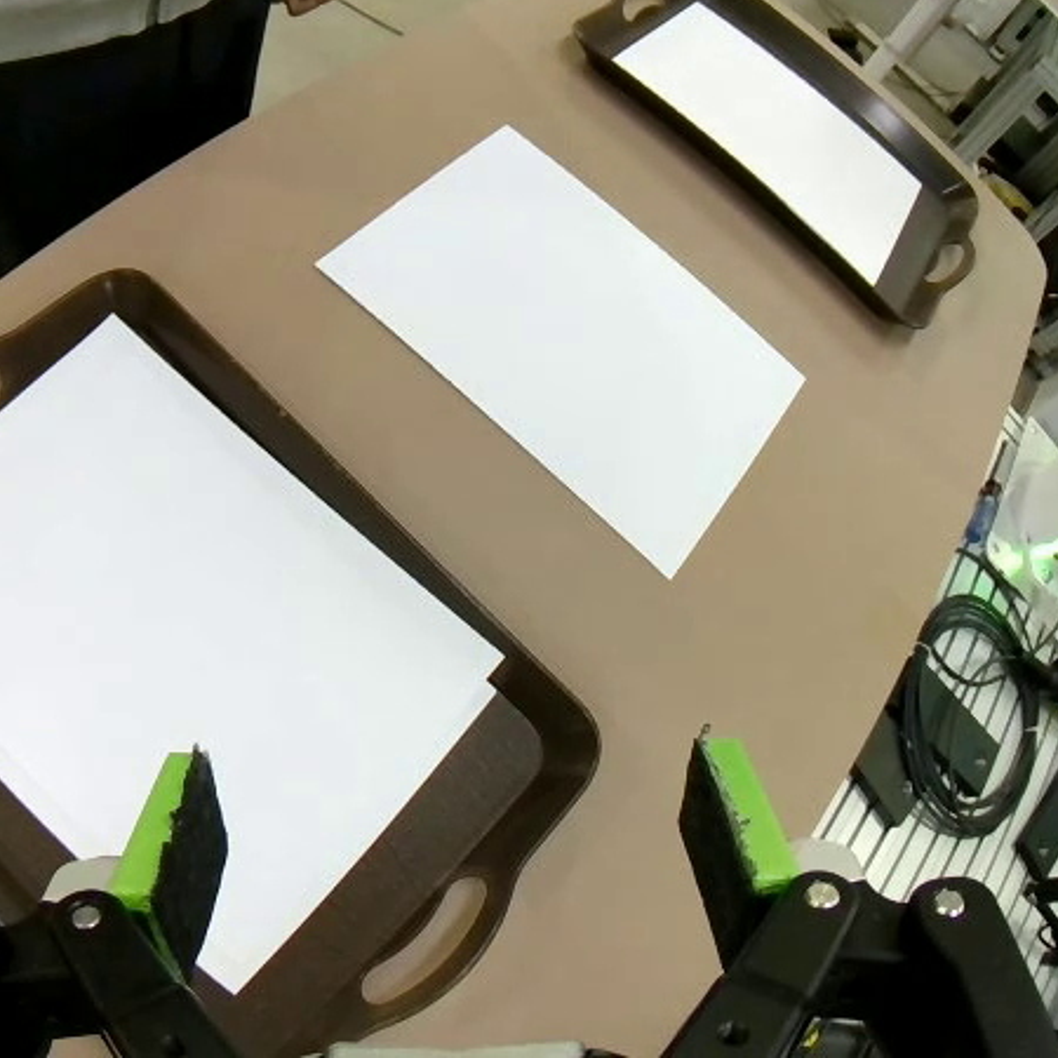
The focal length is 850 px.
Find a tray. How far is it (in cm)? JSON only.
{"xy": [509, 781], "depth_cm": 43.2}
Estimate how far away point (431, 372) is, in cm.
51.3
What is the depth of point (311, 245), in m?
0.526
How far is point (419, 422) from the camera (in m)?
0.499
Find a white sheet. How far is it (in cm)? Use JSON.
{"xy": [518, 283], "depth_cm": 55.3}
